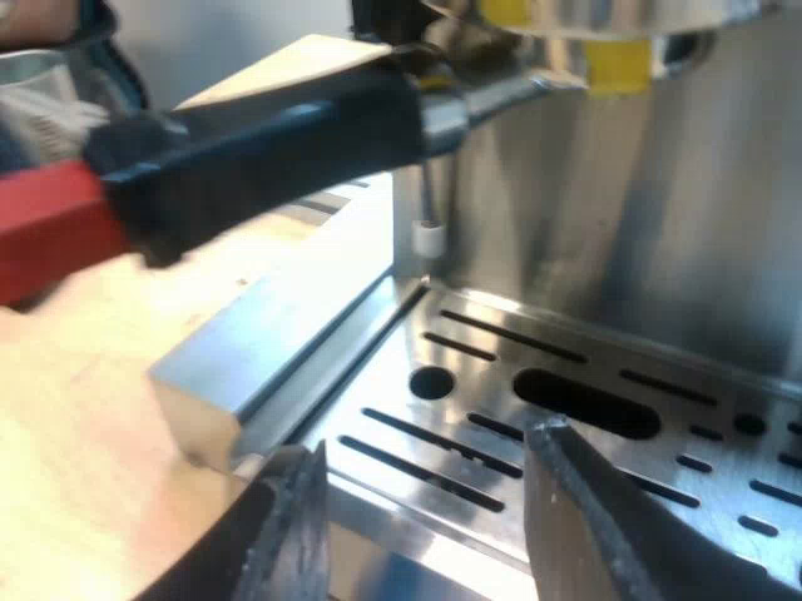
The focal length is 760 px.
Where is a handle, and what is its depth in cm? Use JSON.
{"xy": [193, 172], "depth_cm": 16.6}
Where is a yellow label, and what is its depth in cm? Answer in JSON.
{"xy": [619, 65], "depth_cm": 18.3}
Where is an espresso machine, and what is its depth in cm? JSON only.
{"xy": [535, 344], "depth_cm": 31.5}
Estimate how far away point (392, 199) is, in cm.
33.9
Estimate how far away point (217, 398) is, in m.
0.308
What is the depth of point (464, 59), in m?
0.201
